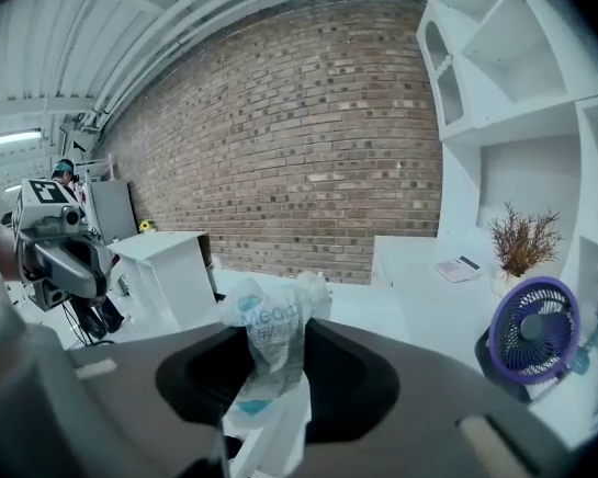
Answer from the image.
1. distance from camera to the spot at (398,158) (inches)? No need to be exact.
33 inches
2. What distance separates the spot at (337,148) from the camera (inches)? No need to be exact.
36 inches
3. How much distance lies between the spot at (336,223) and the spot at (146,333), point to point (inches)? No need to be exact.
74 inches
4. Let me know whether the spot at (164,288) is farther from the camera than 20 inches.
yes
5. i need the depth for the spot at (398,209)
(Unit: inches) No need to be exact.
37 inches
